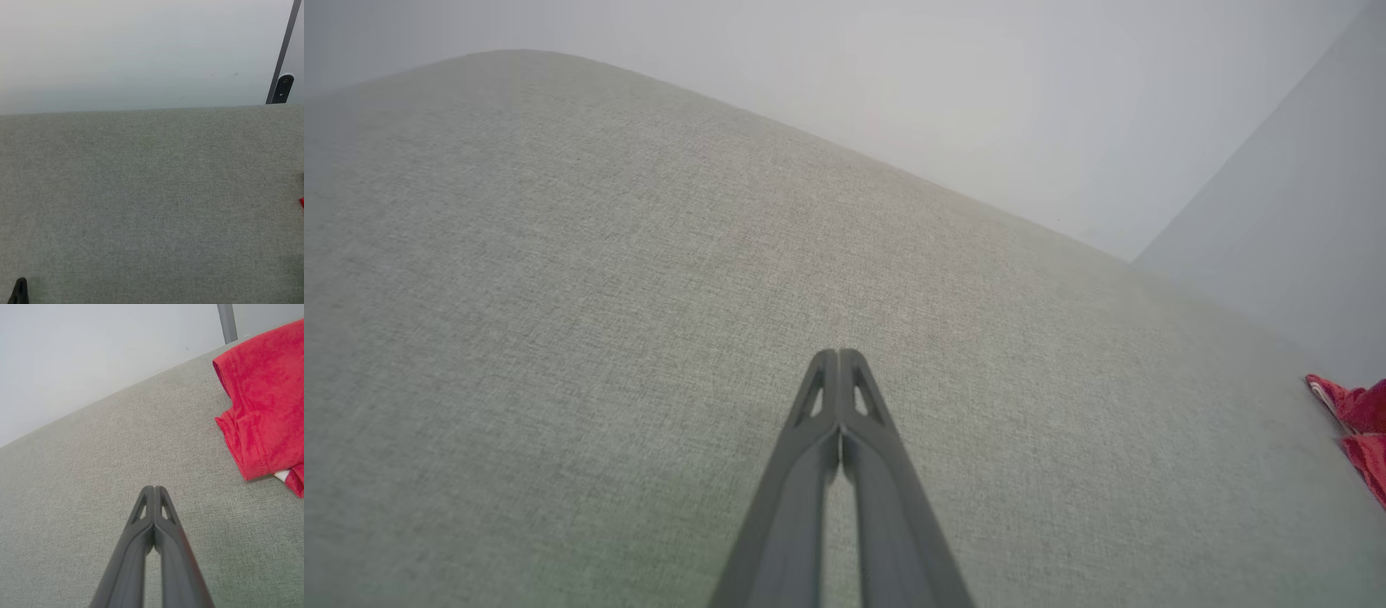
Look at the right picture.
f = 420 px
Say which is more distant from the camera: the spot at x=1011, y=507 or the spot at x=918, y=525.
spot at x=1011, y=507
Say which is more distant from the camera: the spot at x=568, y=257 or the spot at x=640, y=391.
spot at x=568, y=257
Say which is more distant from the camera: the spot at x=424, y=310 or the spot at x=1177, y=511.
spot at x=1177, y=511
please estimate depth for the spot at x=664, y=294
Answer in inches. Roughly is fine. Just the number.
8
